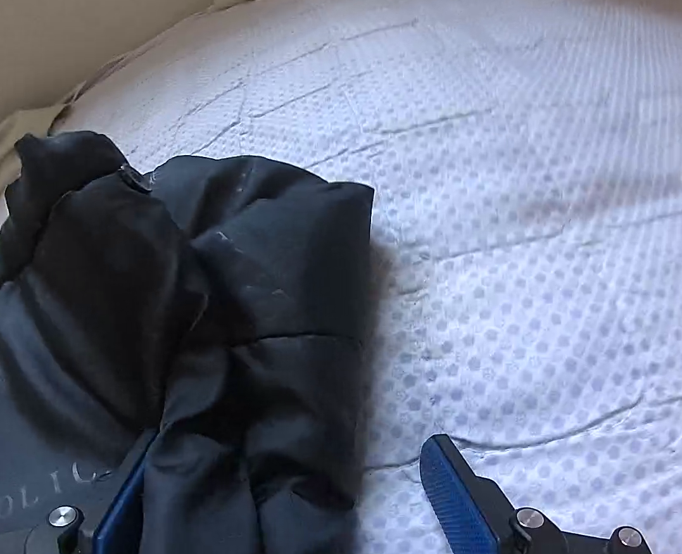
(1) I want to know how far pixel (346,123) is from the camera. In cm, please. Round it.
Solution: It's roughly 20 cm from the lens.
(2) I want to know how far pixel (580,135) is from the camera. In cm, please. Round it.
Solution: It's roughly 15 cm from the lens.
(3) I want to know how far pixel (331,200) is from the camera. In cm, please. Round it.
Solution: It's roughly 13 cm from the lens.
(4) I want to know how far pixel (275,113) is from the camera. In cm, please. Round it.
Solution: It's roughly 24 cm from the lens.
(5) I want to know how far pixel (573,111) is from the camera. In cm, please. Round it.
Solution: It's roughly 16 cm from the lens.
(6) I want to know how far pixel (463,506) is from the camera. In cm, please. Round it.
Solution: It's roughly 8 cm from the lens.
